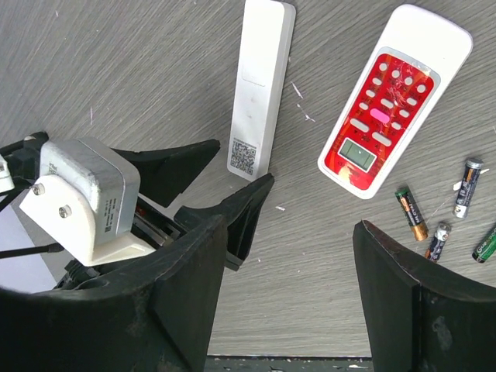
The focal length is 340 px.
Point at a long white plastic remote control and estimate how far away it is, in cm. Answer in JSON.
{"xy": [423, 48], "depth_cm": 20.8}
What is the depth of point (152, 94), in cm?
36.5
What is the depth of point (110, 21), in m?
0.36
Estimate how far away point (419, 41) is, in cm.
20.7
